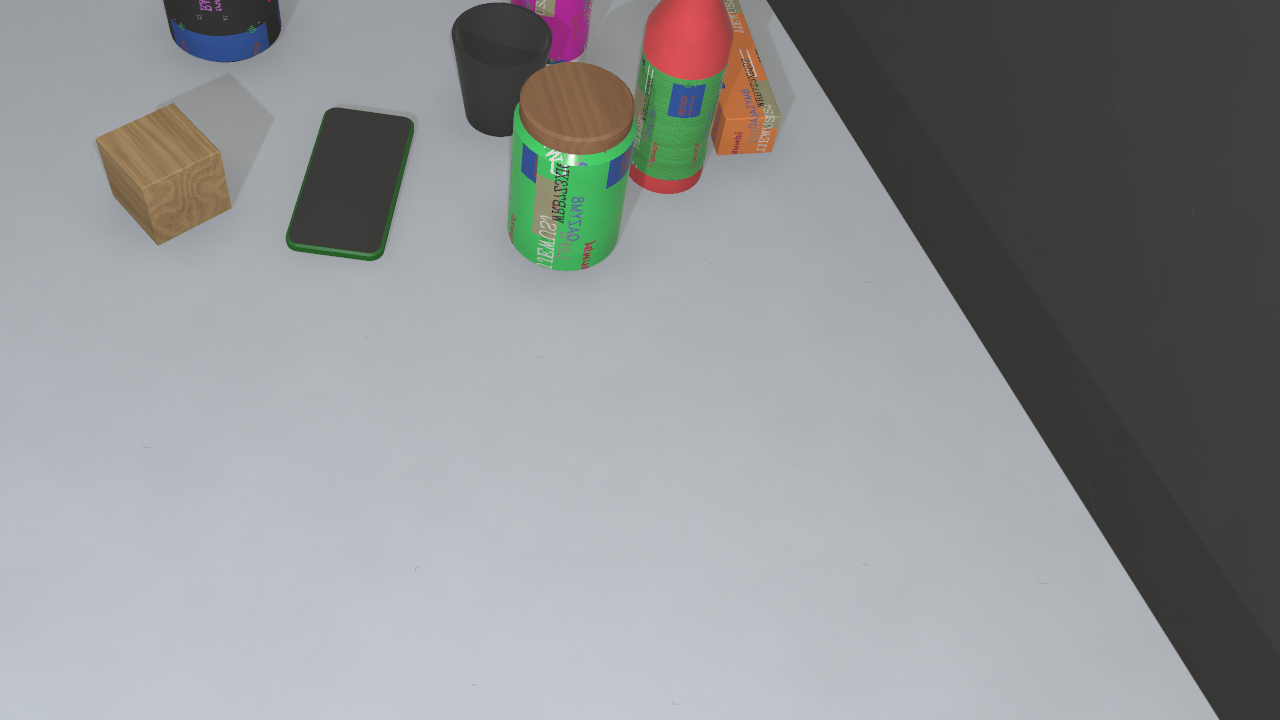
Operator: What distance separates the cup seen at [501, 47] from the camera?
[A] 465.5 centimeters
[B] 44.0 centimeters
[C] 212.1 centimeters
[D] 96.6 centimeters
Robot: [D] 96.6 centimeters
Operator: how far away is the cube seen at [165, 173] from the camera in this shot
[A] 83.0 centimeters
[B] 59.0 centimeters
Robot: [A] 83.0 centimeters
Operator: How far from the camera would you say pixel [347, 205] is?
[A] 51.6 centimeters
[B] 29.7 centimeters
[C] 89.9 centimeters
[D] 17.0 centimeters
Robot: [C] 89.9 centimeters
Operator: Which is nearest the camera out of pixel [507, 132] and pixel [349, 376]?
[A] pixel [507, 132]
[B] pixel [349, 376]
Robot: [B] pixel [349, 376]
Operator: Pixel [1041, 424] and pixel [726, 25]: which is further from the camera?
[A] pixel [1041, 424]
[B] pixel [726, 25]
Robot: [A] pixel [1041, 424]
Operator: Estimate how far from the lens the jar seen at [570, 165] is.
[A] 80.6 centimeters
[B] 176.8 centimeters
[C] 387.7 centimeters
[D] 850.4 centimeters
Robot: [A] 80.6 centimeters
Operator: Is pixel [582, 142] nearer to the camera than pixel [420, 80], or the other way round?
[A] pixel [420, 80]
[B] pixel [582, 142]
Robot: [B] pixel [582, 142]
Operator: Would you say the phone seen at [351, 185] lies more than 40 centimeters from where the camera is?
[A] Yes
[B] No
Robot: [A] Yes
